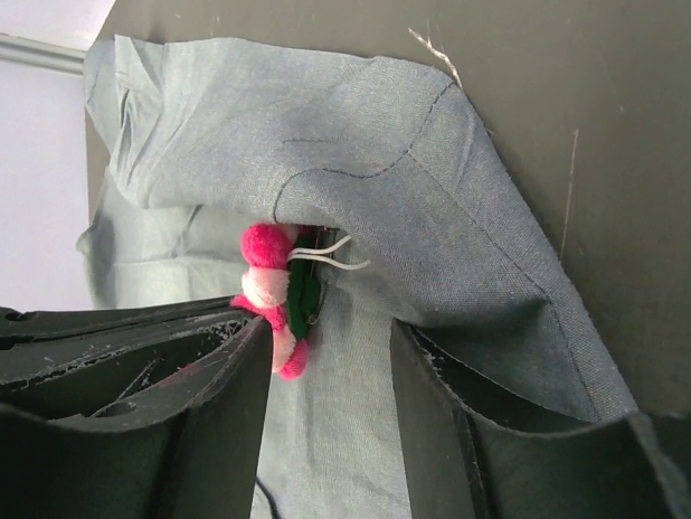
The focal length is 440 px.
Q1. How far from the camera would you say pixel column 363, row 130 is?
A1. 15cm

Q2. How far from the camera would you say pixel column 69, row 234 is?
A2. 69cm

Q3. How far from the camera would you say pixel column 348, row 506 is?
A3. 17cm

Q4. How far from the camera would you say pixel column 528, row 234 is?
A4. 10cm

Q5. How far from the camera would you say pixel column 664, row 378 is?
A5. 9cm

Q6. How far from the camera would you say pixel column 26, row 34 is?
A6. 60cm

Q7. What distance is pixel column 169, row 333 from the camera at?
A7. 15cm

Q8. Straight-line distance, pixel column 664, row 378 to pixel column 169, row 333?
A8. 14cm

